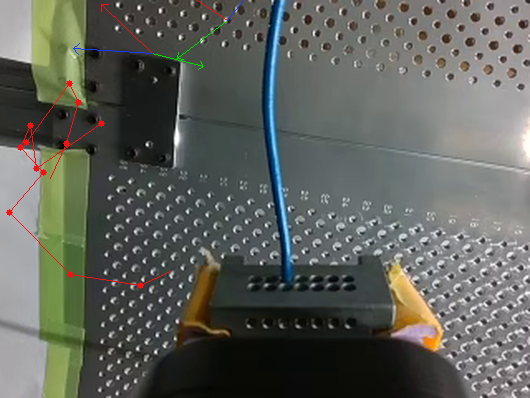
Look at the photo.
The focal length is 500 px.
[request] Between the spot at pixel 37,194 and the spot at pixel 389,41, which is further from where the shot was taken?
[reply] The spot at pixel 37,194
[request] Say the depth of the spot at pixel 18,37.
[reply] Approximately 47.8 cm
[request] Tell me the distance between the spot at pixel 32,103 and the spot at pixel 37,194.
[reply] Approximately 9.0 cm
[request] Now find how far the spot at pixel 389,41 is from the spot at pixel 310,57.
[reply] Approximately 7.0 cm
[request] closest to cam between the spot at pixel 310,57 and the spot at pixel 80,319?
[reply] The spot at pixel 310,57
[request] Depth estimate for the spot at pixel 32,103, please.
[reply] Approximately 50.2 cm
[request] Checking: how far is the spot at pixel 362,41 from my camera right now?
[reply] Approximately 43.7 cm
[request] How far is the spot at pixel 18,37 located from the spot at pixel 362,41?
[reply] Approximately 31.3 cm
